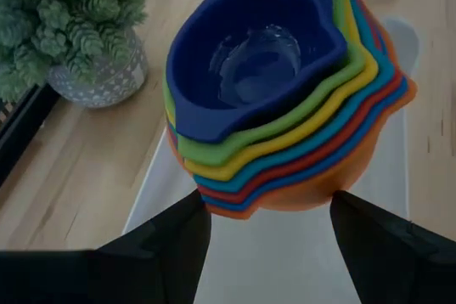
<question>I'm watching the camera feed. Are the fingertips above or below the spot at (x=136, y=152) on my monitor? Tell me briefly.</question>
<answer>In the camera image, the fingertips are below the spot at (x=136, y=152).</answer>
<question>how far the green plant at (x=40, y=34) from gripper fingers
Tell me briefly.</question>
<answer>Close to 19.2 centimeters.</answer>
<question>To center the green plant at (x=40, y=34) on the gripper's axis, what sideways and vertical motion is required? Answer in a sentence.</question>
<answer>Shift 15.0 centimeters to the left and 6.9 centimeters up.</answer>
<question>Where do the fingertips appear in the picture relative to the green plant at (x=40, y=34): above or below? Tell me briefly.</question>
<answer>The fingertips appear below the green plant at (x=40, y=34) in the picture.</answer>
